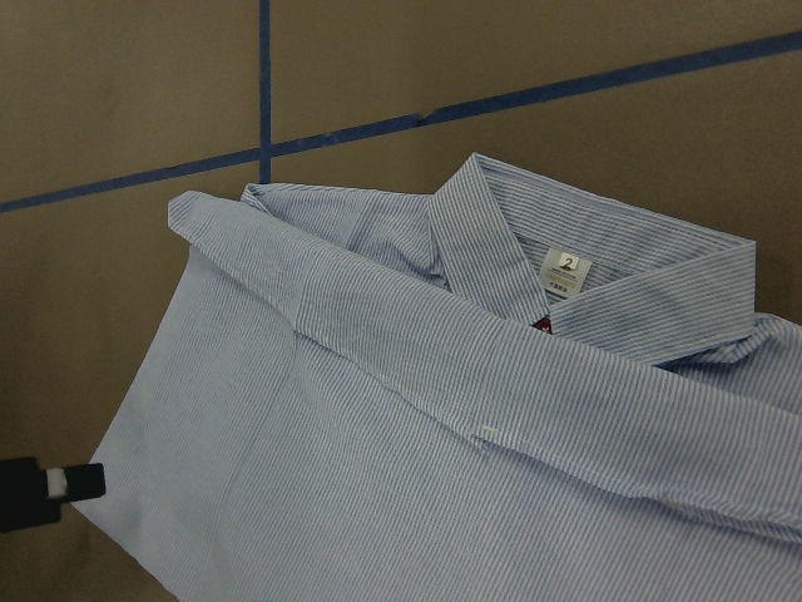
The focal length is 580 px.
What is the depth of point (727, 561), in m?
0.278
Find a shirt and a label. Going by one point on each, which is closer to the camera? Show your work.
Shirt: at (335, 432), depth ≈ 37.4 cm
Label: at (564, 270), depth ≈ 32.5 cm
Comparison: 32.5 < 37.4
Closer: label
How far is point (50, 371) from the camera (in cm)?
49.9
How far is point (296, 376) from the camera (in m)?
0.389
